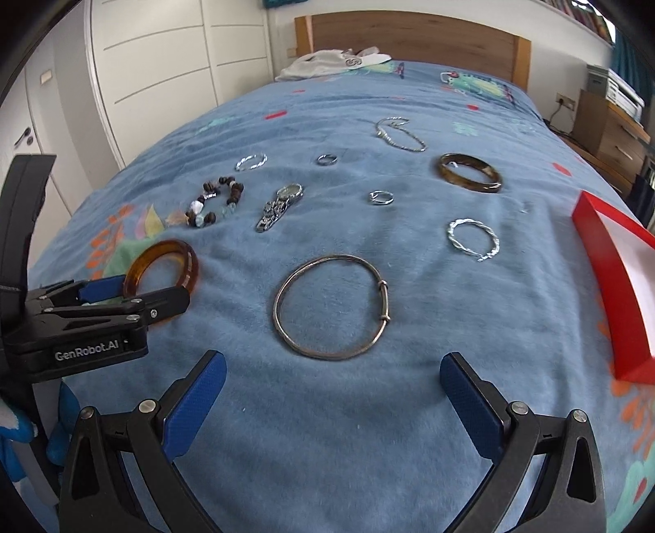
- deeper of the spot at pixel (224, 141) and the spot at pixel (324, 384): the spot at pixel (224, 141)
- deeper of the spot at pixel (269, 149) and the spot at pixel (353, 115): the spot at pixel (353, 115)
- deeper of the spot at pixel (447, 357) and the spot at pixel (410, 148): the spot at pixel (410, 148)
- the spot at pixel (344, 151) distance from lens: 259 millimeters
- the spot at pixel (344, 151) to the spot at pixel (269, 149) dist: 100 millimeters
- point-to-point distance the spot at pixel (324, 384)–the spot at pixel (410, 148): 273 millimeters
